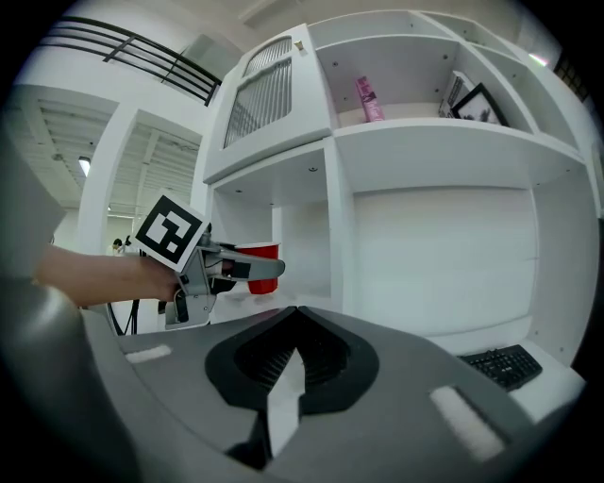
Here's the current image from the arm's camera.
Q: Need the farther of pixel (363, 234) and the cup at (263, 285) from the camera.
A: pixel (363, 234)
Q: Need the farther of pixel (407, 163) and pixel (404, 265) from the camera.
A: pixel (404, 265)
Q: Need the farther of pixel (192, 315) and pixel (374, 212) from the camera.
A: pixel (374, 212)
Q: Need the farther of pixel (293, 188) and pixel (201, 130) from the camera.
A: pixel (201, 130)
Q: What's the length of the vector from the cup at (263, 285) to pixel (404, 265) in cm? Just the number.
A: 37.4
